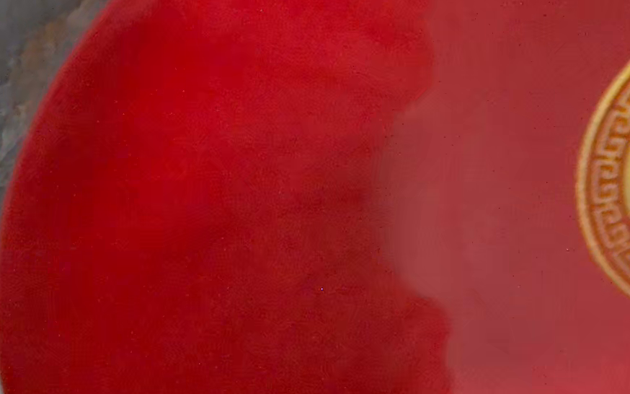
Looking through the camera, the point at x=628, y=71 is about 0.114 m away.
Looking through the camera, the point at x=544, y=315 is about 0.124 m away.
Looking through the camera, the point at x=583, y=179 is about 0.118 m away.
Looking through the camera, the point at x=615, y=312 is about 0.126 m away.
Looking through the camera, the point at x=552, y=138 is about 0.115 m away.
